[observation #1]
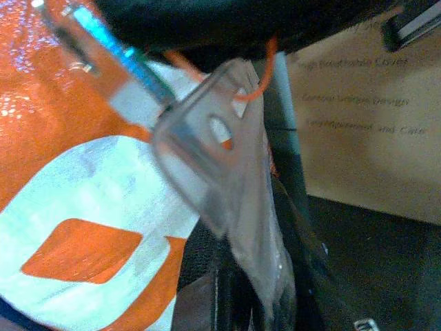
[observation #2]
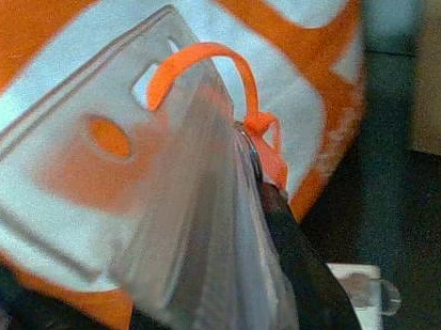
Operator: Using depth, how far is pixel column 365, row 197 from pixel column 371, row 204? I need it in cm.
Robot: 0.9
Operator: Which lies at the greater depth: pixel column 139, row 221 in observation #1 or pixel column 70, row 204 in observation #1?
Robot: pixel column 139, row 221 in observation #1
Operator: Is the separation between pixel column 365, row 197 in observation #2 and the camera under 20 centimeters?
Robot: No.
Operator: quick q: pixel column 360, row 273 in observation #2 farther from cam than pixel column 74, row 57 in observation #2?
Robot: Yes.
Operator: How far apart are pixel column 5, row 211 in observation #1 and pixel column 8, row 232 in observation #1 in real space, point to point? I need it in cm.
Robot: 1.4
